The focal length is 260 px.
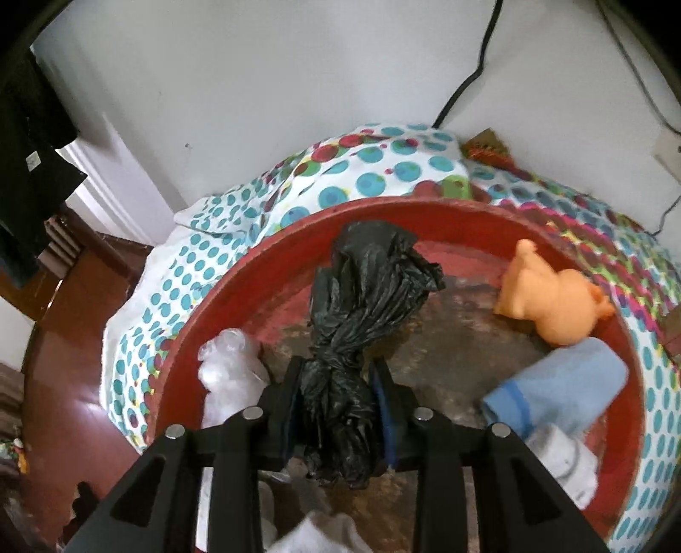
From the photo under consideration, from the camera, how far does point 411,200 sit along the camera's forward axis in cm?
16.6

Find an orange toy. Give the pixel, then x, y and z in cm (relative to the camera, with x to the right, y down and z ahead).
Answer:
[549,298], at (12.3, 0.3, 11.4)

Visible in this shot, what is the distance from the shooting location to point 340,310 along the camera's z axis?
101mm

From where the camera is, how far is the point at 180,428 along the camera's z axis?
0.201 feet

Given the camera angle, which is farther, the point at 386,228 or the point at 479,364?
the point at 479,364

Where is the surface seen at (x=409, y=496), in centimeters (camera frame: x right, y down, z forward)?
(4.2, 11.5, 11.1)

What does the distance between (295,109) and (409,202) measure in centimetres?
24.4

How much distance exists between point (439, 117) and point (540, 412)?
11.68 inches

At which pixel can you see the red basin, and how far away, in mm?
(264, 272), 166 mm

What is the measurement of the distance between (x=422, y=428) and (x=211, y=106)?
0.47m

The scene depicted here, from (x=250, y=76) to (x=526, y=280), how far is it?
1.256ft

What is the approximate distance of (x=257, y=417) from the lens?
0.233 ft

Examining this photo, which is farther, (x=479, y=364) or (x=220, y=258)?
(x=220, y=258)

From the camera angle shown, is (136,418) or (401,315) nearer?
(401,315)

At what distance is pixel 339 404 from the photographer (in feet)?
0.30

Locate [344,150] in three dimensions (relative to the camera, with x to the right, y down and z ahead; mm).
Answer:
(8, -138, 225)

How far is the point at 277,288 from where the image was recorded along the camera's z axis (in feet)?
0.58

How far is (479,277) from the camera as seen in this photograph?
171mm

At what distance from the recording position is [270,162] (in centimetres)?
38.7
